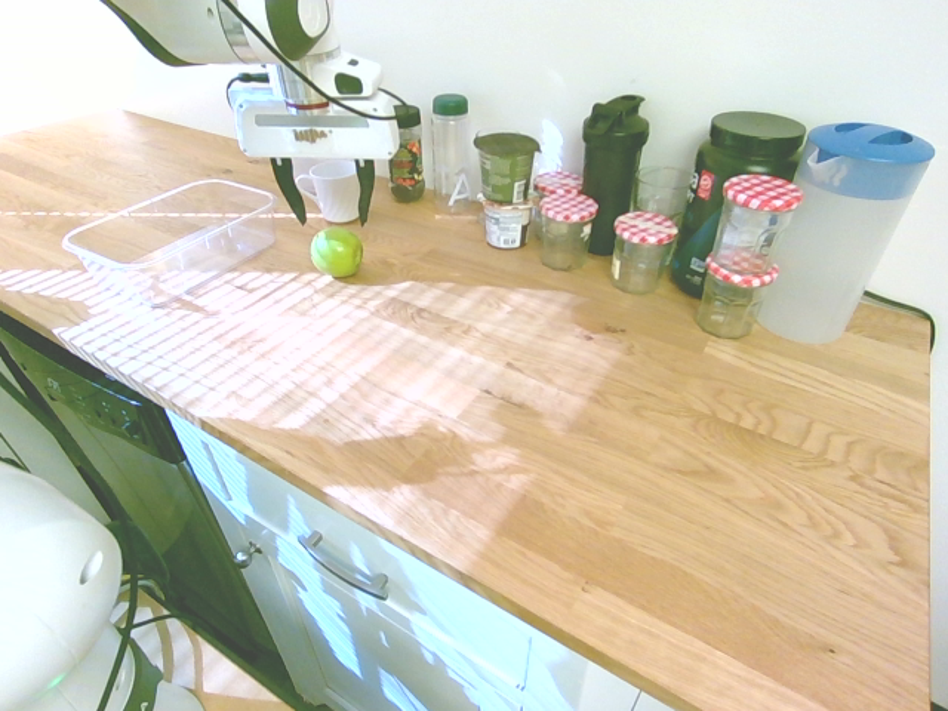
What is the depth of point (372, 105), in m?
0.679
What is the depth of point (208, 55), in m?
0.571
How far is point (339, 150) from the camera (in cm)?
72.3
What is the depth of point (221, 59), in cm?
58.0
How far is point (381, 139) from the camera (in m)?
0.710
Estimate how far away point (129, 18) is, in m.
0.534
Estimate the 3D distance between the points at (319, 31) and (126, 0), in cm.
16.7
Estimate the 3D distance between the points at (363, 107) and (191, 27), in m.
0.194
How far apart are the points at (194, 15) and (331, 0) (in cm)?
16.0
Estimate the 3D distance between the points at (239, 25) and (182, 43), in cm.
6.7
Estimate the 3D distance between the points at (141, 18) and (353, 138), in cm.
24.2
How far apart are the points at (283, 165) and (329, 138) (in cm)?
7.9
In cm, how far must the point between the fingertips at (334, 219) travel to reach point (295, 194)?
6.0
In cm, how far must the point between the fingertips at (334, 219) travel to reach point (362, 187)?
7.3
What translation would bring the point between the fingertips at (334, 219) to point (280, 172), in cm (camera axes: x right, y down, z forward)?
-5.8, -5.0, -4.9
